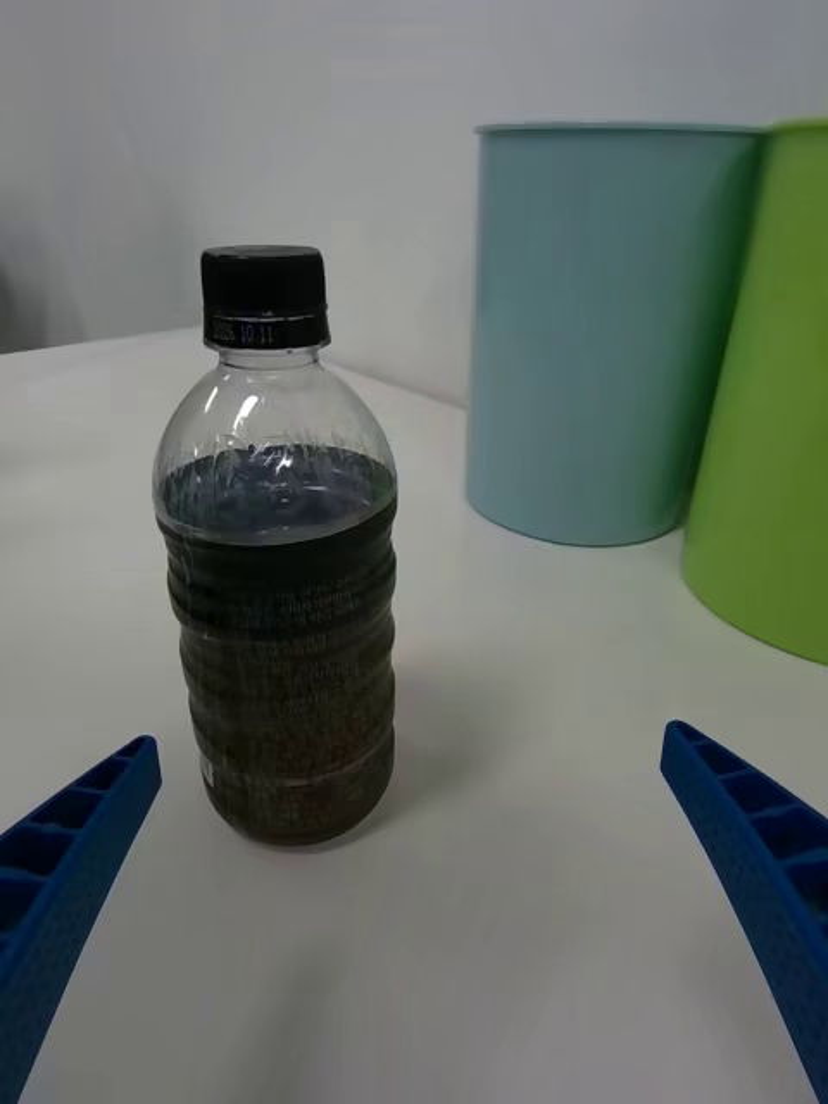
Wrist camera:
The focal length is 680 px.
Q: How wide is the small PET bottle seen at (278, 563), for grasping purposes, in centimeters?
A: about 6.2 centimeters
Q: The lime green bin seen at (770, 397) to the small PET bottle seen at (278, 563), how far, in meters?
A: about 0.243 meters
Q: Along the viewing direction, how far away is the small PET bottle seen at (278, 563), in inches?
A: about 6.7 inches
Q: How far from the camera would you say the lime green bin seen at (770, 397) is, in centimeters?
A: about 29.9 centimeters
